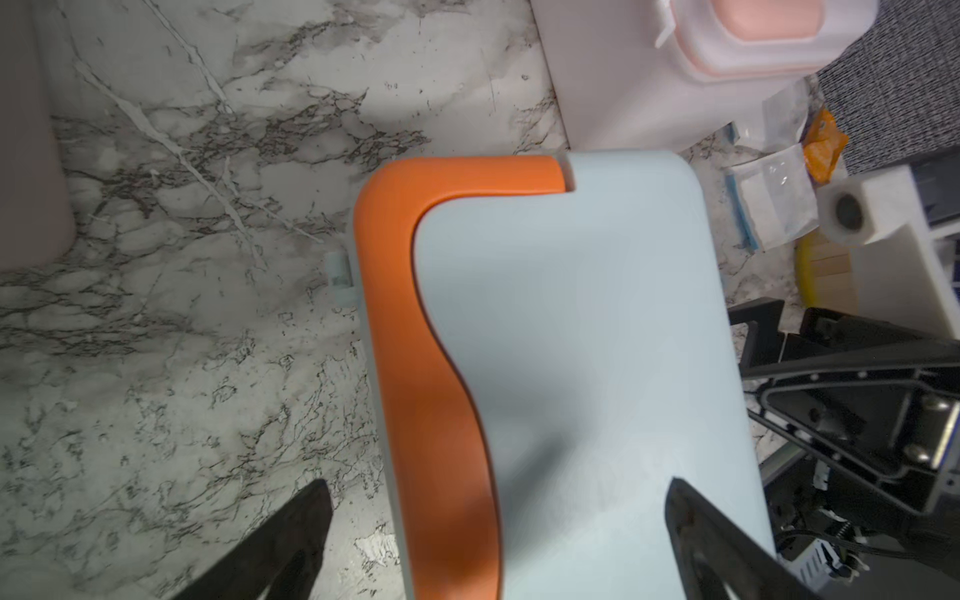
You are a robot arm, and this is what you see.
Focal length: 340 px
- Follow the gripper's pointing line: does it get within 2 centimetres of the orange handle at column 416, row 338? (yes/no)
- no
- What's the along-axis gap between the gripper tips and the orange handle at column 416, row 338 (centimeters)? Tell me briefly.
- The orange handle at column 416, row 338: 3.0 centimetres.
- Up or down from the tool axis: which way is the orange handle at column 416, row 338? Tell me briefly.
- You'd move up.
